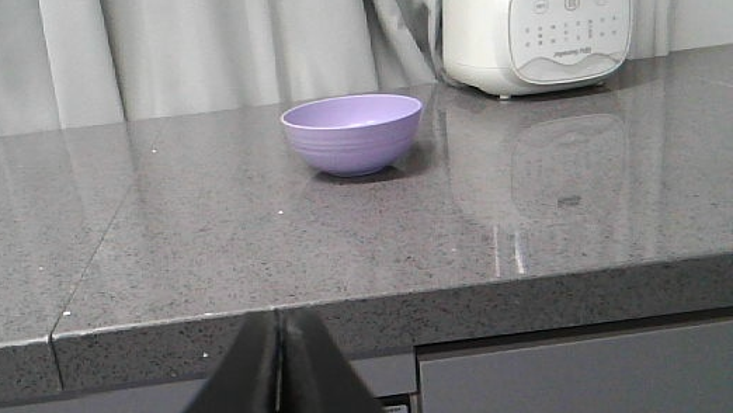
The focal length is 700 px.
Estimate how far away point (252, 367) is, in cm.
9.6
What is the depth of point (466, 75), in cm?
91.8
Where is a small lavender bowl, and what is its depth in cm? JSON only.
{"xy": [347, 136], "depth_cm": 61.2}
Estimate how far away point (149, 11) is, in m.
1.022
